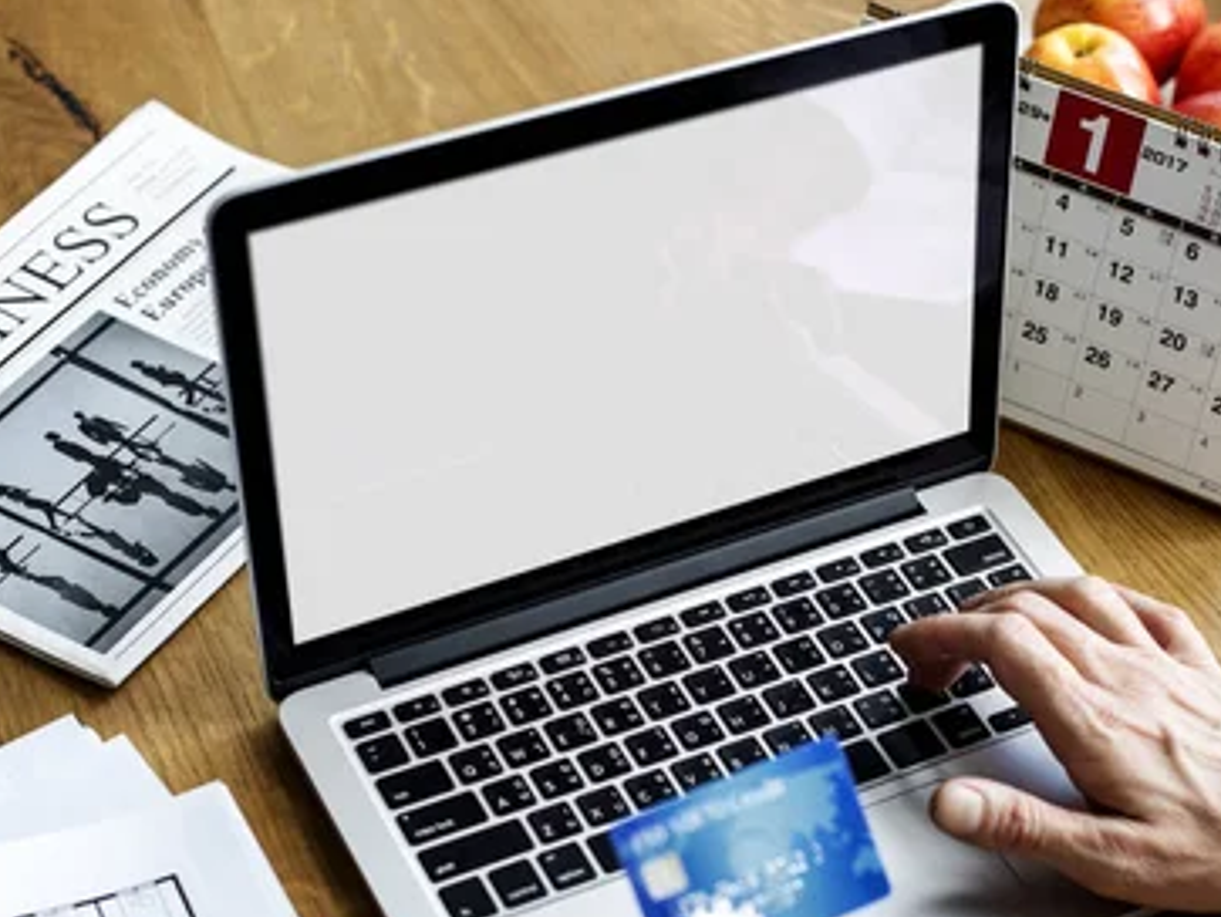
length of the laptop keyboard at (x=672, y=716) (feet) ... 0.8
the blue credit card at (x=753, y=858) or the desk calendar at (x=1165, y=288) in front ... blue credit card
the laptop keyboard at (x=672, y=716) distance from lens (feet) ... 4.1
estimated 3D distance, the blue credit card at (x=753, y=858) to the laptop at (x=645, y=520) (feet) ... 0.7
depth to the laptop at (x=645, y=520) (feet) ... 4.2
